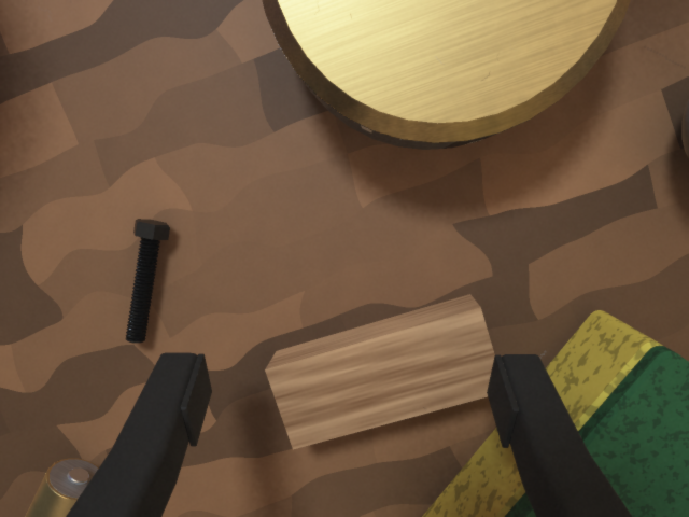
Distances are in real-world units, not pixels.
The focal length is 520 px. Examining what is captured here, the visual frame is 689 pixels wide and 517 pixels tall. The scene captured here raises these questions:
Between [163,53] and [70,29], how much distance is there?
2.8 centimetres

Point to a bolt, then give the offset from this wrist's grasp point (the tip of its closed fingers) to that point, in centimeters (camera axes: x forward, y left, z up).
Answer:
(144, 276), offset (2.7, 6.1, 2.3)

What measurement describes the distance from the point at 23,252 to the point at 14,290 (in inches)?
0.51

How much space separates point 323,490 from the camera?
170mm

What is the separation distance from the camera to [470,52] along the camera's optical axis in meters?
0.11

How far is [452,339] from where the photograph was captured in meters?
0.14

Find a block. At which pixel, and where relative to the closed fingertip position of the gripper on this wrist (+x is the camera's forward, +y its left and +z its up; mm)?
[382,372], offset (17, -9, -3)

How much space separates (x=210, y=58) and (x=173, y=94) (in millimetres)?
15

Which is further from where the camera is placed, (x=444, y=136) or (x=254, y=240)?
(x=254, y=240)

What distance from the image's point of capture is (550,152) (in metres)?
0.15

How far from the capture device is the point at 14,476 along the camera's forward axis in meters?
0.18

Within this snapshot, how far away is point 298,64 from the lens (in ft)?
0.39

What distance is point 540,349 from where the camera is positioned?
0.16 meters

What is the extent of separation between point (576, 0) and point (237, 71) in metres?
0.09

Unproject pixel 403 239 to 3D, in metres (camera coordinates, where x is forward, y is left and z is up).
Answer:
(0.156, -0.018, 0.006)

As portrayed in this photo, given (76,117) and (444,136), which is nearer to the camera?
(444,136)

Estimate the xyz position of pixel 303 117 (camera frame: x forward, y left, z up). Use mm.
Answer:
(153, 12, 41)

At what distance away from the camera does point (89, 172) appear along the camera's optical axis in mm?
159
